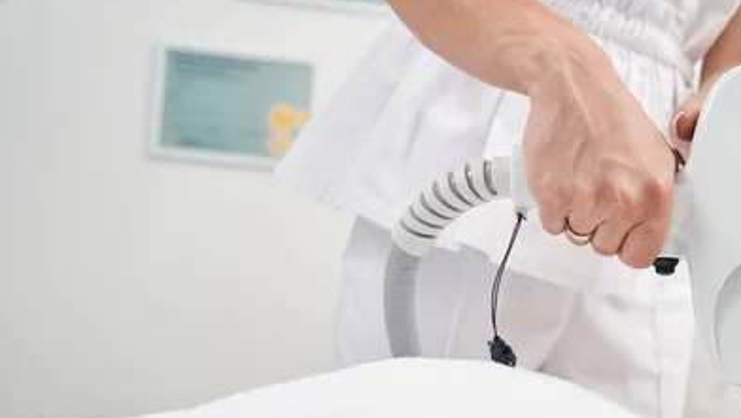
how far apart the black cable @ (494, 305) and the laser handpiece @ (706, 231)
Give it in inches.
8.8
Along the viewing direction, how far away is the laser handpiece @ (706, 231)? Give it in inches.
38.6
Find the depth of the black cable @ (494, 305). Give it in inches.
45.0
